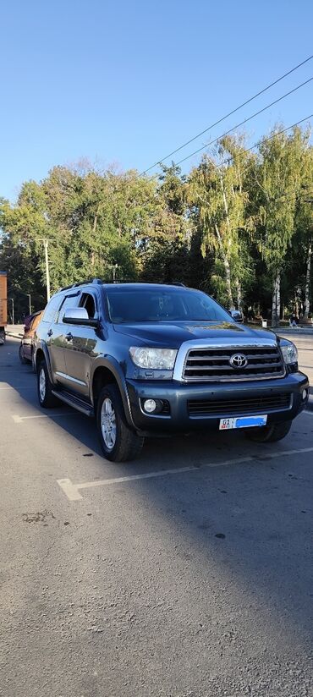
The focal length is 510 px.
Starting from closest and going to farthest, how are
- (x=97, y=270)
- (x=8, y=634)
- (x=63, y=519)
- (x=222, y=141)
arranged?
(x=8, y=634) < (x=63, y=519) < (x=222, y=141) < (x=97, y=270)

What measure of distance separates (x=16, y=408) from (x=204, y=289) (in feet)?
133

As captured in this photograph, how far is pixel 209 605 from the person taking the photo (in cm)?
273

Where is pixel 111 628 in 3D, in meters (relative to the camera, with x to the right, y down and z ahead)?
(-0.23, 1.40, 2.52)

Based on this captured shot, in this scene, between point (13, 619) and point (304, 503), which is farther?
point (304, 503)

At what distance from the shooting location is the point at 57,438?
6273mm

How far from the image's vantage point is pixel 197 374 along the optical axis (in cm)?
458

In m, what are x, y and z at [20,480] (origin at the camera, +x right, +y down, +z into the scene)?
(-1.28, 1.25, 4.77)

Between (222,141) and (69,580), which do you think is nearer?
(69,580)

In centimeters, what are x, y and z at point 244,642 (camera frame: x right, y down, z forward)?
(42, 141, 242)

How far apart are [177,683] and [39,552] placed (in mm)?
1445

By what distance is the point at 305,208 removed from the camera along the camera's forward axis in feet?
133

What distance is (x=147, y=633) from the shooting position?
2.49 metres

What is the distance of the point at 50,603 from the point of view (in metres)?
2.76

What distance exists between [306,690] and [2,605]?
160 cm

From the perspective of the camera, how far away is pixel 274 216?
39.8 meters

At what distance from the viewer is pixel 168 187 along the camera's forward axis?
54281 mm

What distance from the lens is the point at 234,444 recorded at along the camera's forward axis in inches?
229

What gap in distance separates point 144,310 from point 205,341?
140 cm

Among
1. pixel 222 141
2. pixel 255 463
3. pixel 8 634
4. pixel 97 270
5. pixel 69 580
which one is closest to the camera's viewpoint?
pixel 8 634

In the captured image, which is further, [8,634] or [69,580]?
[69,580]

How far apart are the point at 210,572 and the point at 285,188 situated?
40173mm

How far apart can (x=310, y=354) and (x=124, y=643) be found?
48.0ft
